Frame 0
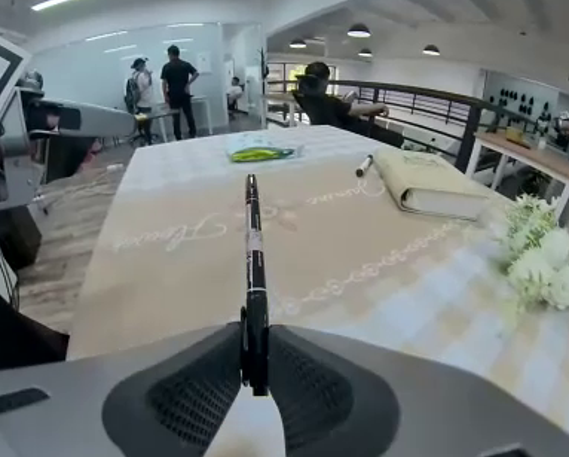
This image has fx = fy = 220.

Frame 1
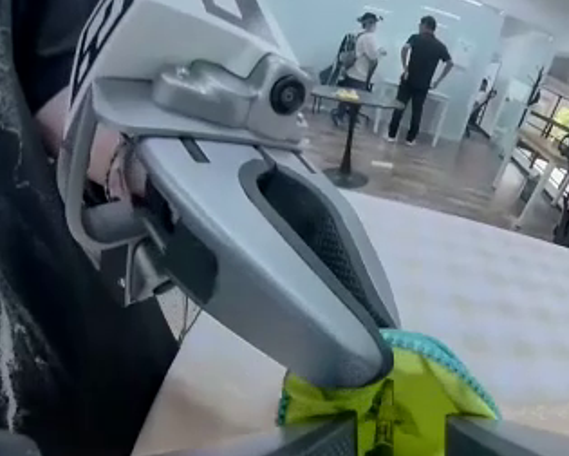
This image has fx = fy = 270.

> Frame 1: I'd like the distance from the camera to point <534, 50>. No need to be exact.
303 centimeters
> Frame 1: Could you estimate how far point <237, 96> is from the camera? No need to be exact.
14 centimeters
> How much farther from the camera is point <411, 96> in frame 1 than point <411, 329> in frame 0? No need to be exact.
310 centimeters
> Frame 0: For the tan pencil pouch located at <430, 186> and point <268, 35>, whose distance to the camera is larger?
point <268, 35>
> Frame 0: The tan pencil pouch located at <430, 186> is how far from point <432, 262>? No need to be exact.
14 centimeters
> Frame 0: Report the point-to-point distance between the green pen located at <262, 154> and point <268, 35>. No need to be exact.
549 centimeters
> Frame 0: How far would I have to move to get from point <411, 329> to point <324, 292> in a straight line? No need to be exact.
9 centimeters
